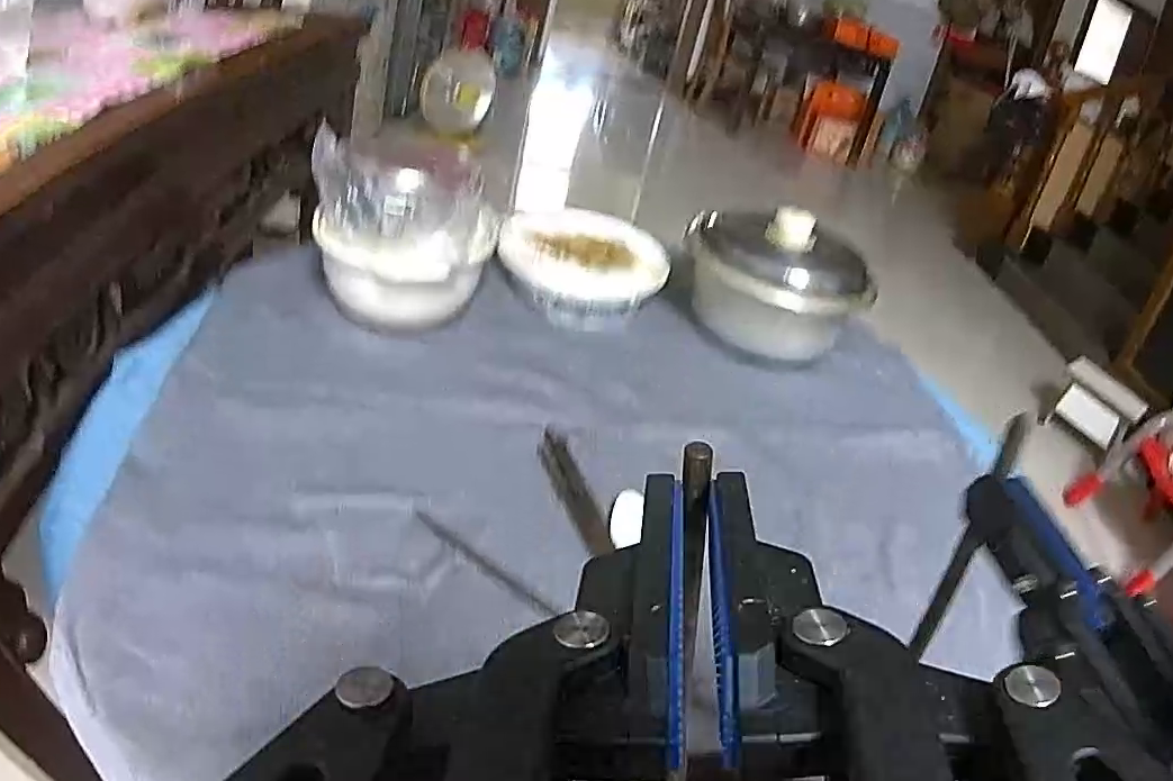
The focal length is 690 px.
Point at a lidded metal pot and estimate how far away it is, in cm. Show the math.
Position in the image: (782, 282)
Opposite edges: (690, 290), (874, 282)
Size in the image = sqrt((874 - 690)**2 + (290 - 282)**2) = 184 px
Physical size ~ 19.6 cm
Depth = focal length * physical size / size in the image = 690 * 19.6 / 184 = 73.5 cm
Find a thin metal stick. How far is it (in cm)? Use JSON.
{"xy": [484, 563], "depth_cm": 41.6}
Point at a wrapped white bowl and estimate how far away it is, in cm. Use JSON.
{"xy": [402, 265], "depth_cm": 54.9}
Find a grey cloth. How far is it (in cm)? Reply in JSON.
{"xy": [349, 445], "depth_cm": 46.3}
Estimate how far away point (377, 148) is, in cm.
56.2
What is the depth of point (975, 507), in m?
0.190
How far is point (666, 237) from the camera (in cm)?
249.7
